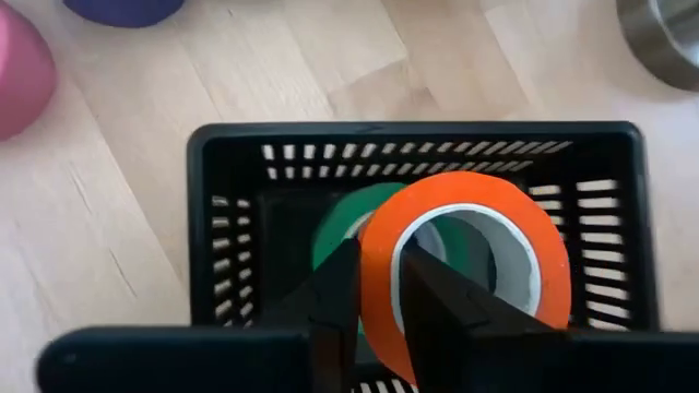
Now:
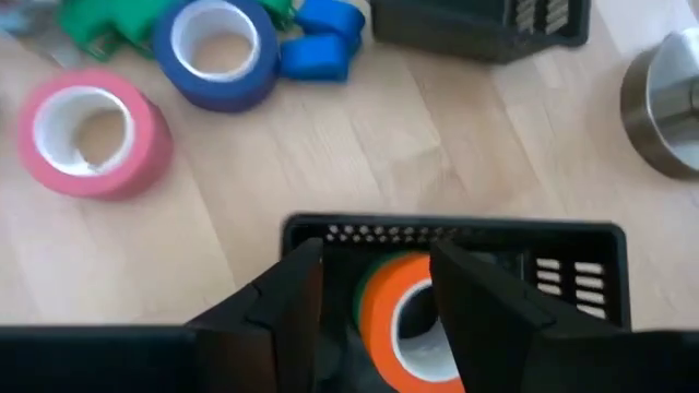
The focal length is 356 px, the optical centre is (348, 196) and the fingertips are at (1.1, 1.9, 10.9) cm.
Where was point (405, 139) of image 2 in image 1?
[363, 51]
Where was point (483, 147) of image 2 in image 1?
[458, 59]
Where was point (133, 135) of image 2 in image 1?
out of view
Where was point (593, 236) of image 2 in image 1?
[603, 142]
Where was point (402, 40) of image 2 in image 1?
out of view
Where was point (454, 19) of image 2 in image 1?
out of view
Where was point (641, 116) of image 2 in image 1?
[645, 15]
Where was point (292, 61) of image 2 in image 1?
out of view
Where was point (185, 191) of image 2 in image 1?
[79, 127]
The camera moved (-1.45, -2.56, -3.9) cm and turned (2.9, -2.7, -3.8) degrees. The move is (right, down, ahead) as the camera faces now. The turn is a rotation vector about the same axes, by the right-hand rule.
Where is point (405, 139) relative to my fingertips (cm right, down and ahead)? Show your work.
In image 1: (363, 51)
Lens distortion: small
With the camera's turn undone = (363, 51) rotated by (-2.9, 2.7, 3.8) degrees = (388, 73)
Parallax in y = 73 − 139 = -66 px
Pixels from centre = 73 − 196 = -123 px
Depth = (focal length × move down − pixels from centre × move ahead) / parallax = (356 × (-2.56) − (-123) × (-3.9)) / (-66) = (-911.36 − 479.7) / (-66) = -1391.06 / (-66) = 21.1 cm
Right of the camera = (x − centre x) × depth / focal length = (405 − 348) × 21.1 / 356 = 3.4 cm
Down from the camera = (y − centre y) × depth / focal length = (139 − 196) × 21.1 / 356 = -3.4 cm
Offset = (right, down, depth) − fingertips = (3.4, -3.4, 21.1) − (1.1, 1.9, 10.9) = (2.3, -5.3, 10.2) cm
Between the fingers? no
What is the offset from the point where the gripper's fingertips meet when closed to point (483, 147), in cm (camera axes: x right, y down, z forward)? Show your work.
In image 1: (458, 59)
Lens distortion: small
With the camera's turn undone = (458, 59) rotated by (-2.9, 2.7, 3.8) degrees = (483, 85)
Parallax in y = 85 − 147 = -62 px
Pixels from centre = 85 − 196 = -111 px
Depth = (focal length × move down − pixels from centre × move ahead) / parallax = (356 × (-2.56) − (-111) × (-3.9)) / (-62) = (-911.36 − 432.9) / (-62) = -1344.26 / (-62) = 21.7 cm
Right of the camera = (x − centre x) × depth / focal length = (483 − 348) × 21.7 / 356 = 8.2 cm
Down from the camera = (y − centre y) × depth / focal length = (147 − 196) × 21.7 / 356 = -3.0 cm
Offset = (right, down, depth) − fingertips = (8.2, -3.0, 21.7) − (1.1, 1.9, 10.9) = (7.1, -4.9, 10.8) cm
Between the fingers? no
